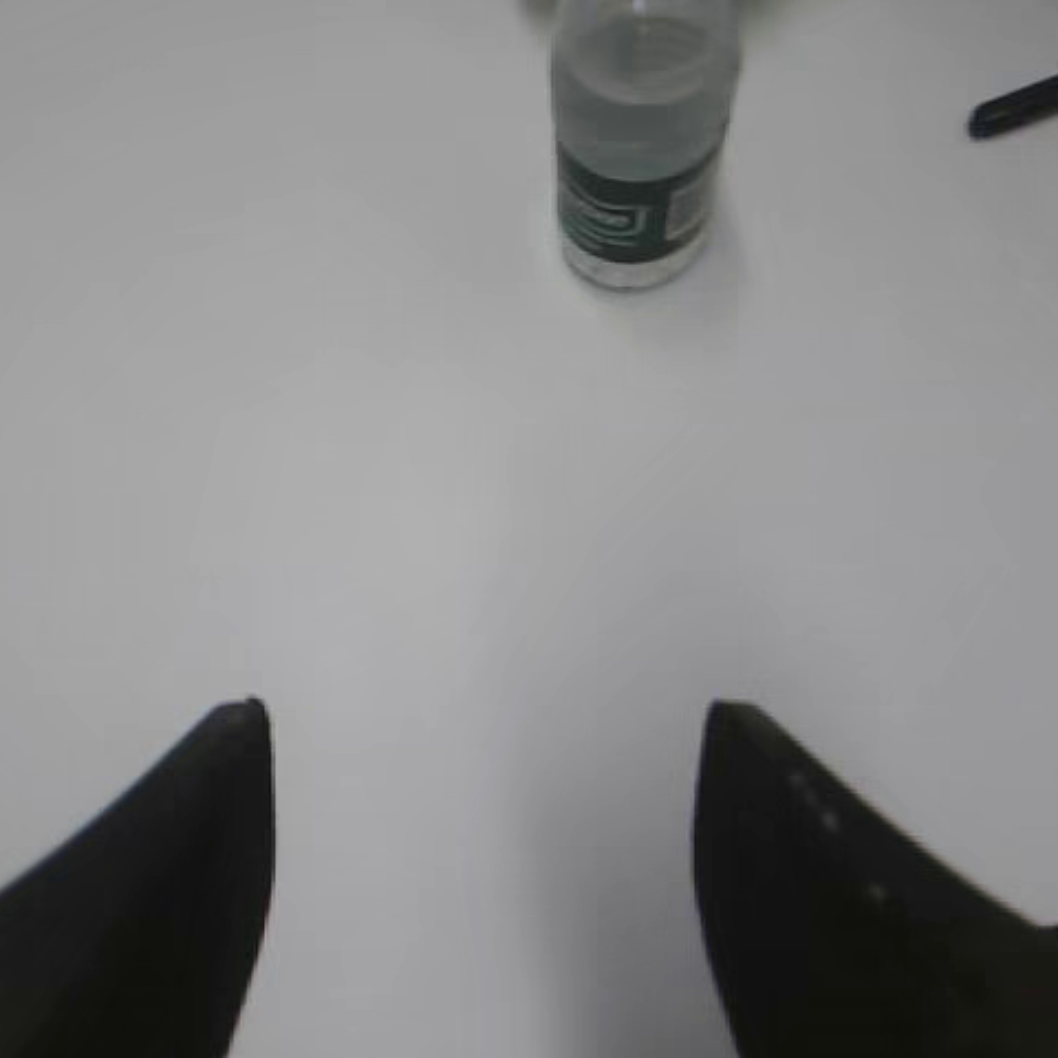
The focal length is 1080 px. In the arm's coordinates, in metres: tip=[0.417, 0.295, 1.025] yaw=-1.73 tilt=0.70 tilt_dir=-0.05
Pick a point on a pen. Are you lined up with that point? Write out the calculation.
Pen: at (1056, 93)
Going straight down, the gripper lands at: (534, 846)
Gap right in the picture ≈ 0.203 m
Gap up in the picture ≈ 0.275 m
Picture right, in the arm's axes = (cos(yaw), sin(yaw)) = (cos(-1.73), sin(-1.73)) = (-0.159, -0.987)
Picture up, in the arm's axes = (-sin(yaw), cos(yaw)) = (0.987, -0.159)
Move = gap right × picture right + gap up × picture up = 0.203 × (-0.159, -0.987) + 0.275 × (0.987, -0.159) = (0.239, -0.244) m
Target = tip + move = (0.417, 0.295) + (0.239, -0.244) = (0.656, 0.051) m
Distance to move = √(0.239² + (-0.244)²) = 0.342 m
Lined up (within 0.02 m)? 0.342 ≥ 0.02, so no
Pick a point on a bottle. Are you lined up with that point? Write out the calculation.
Bottle: at (644, 71)
Going straight down, the gripper lands at: (534, 846)
Gap right in the picture ≈ 0.038 m
Gap up in the picture ≈ 0.212 m
Picture right, in the arm's axes = (cos(yaw), sin(yaw)) = (cos(-1.73), sin(-1.73)) = (-0.159, -0.987)
Picture up, in the arm's axes = (-sin(yaw), cos(yaw)) = (0.987, -0.159)
Move = gap right × picture right + gap up × picture up = 0.038 × (-0.159, -0.987) + 0.212 × (0.987, -0.159) = (0.203, -0.071) m
Target = tip + move = (0.417, 0.295) + (0.203, -0.071) = (0.620, 0.224) m
Distance to move = √(0.203² + (-0.071)²) = 0.215 m
Lined up (within 0.02 m)? 0.215 ≥ 0.02, so no
